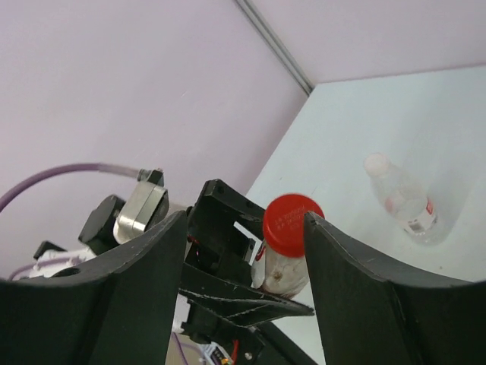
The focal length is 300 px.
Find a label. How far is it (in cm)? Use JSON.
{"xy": [422, 223], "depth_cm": 45.6}
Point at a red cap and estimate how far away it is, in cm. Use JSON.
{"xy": [284, 213], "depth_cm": 19.9}
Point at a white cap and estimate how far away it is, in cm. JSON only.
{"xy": [377, 163], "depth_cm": 39.7}
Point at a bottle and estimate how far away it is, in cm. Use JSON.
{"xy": [397, 190], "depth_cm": 42.0}
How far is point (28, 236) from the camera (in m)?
0.701
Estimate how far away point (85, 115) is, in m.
0.720
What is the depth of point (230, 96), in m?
0.932
